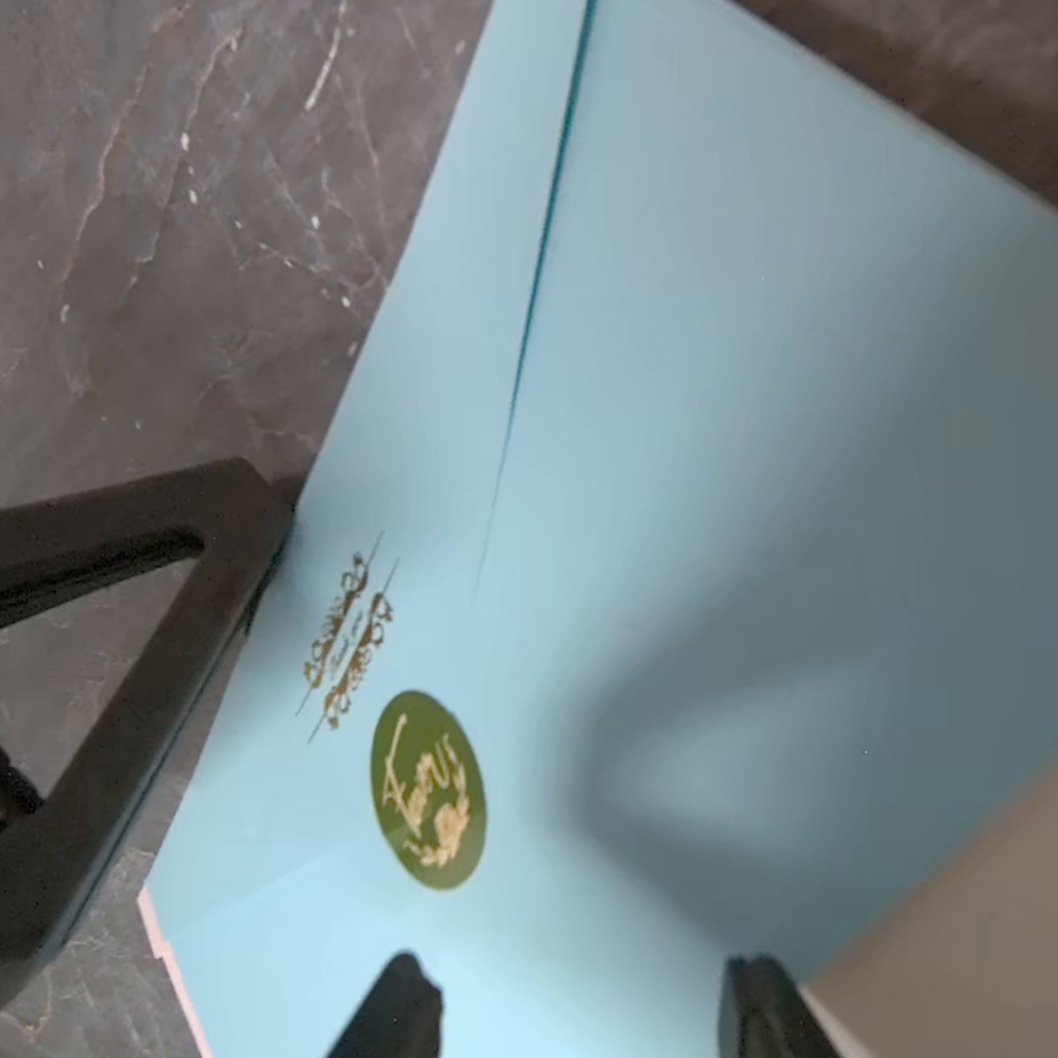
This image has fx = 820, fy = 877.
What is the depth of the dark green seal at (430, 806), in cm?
13.9
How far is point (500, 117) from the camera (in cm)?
11.9
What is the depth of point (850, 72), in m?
0.092
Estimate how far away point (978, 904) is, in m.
0.096
